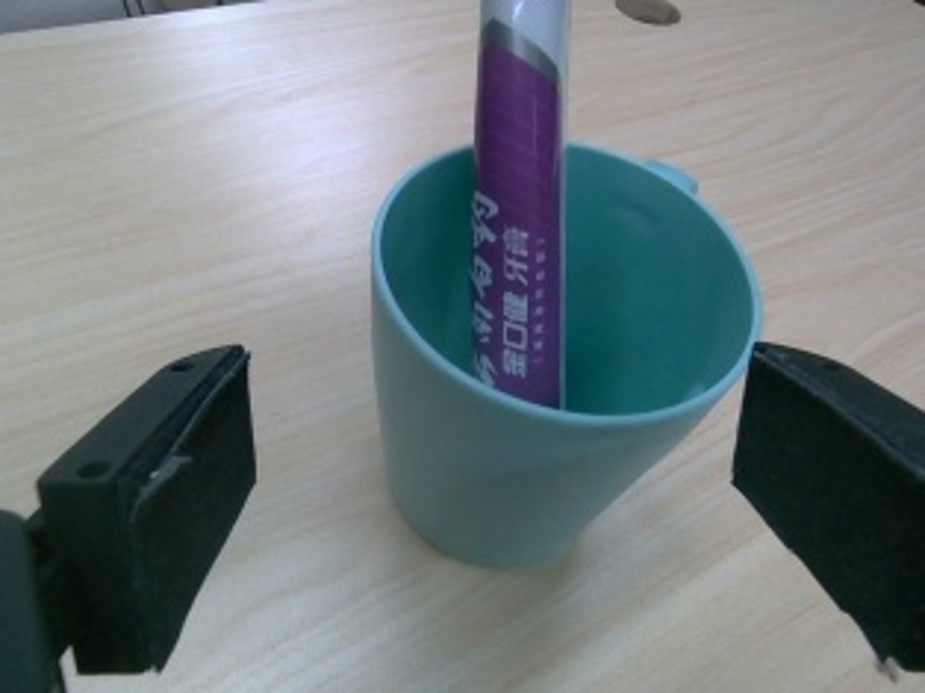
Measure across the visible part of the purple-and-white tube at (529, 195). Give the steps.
Actual size ≈ 1.9 cm
Opposite edges: (475, 194), (561, 196)
Apparent size = √((561 − 475)² + (196 − 194)²) = 86 px
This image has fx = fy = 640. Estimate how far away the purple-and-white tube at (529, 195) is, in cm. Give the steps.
Depth = focal length × actual size / apparent size = 640 × 1.9 / 86 = 14.1 cm
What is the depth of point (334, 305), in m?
0.256
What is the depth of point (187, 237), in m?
0.270
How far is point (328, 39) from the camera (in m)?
0.385
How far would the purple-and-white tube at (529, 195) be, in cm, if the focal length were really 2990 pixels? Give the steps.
Depth = focal length × actual size / apparent size = 2990 × 1.9 / 86 = 66.1 cm
